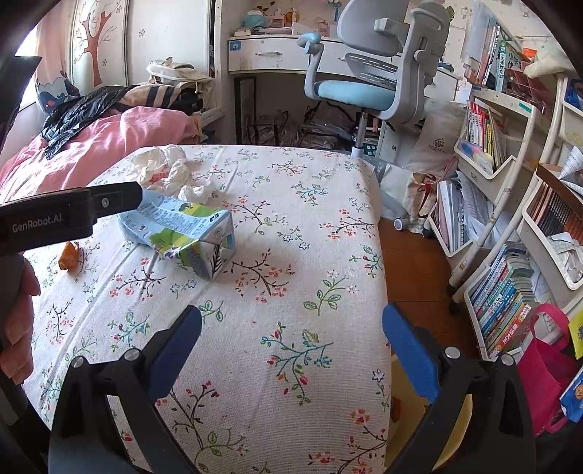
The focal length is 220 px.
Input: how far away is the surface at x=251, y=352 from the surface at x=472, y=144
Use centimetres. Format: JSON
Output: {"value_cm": 81.7}
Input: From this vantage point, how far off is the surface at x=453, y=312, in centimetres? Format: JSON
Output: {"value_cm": 59.4}
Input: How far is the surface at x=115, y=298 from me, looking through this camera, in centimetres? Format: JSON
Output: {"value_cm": 14.7}
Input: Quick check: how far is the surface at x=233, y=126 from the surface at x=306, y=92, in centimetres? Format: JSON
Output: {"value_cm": 65.5}
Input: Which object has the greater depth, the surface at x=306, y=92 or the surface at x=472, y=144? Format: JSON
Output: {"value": "surface at x=306, y=92"}
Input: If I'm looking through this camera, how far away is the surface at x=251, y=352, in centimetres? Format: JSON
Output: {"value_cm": 12.9}
